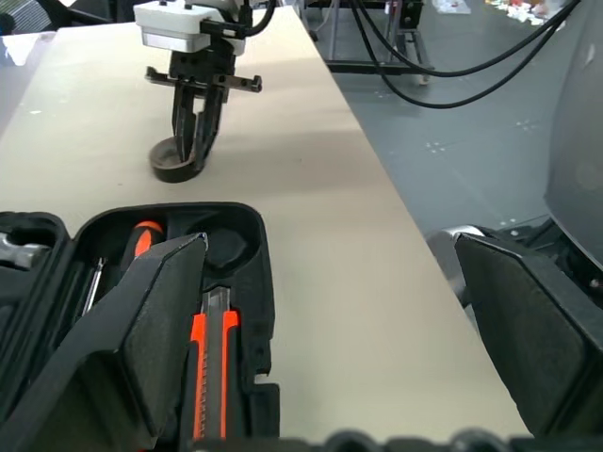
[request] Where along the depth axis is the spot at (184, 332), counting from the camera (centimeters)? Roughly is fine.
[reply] 8 cm.
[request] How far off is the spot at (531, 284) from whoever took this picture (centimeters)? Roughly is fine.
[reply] 7 cm.
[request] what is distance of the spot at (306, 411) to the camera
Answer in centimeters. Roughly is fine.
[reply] 22 cm.
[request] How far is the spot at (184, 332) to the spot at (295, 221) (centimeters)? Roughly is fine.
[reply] 23 cm.
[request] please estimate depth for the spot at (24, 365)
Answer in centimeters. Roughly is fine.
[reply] 20 cm.
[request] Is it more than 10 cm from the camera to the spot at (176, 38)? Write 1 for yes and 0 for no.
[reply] 1
